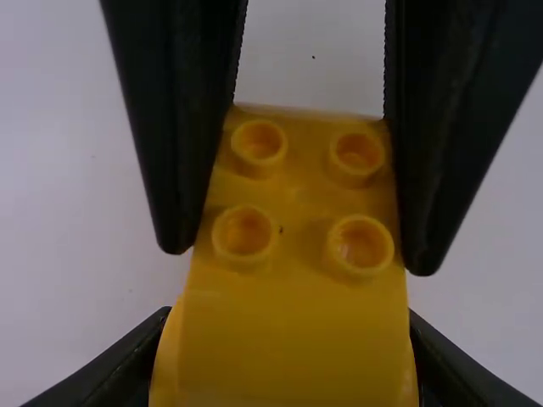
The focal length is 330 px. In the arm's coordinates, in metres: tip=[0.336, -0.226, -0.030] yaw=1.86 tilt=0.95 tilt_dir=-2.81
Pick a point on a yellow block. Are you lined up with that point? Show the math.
Yellow block: at (291, 313)
Going straight down, the gripper lands at: (280, 326)
Gap right in the image ≈ 0.005 m
Gap up in the image ≈ -0.005 m (measured in the arm's xy plane; from this camera angle, the point appears above the landing spot)
Image right, in the arm's axes = (cos(yaw), sin(yaw)) = (cos(1.86), sin(1.86)) = (-0.285, 0.958)
Image up, in the arm's axes = (-sin(yaw), cos(yaw)) = (-0.958, -0.285)
Move = gap right · image right + gap up · image up = 0.005 · (-0.285, 0.958) + (-0.005) · (-0.958, -0.285) = (0.003, 0.006) m
New position = tip + move = (0.336, -0.226) + (0.003, 0.006) = (0.339, -0.220) m
Distance to move = √(0.003² + 0.006²) = 0.007 m
Lined up (within 0.02 m)? 0.007 < 0.02, so yes
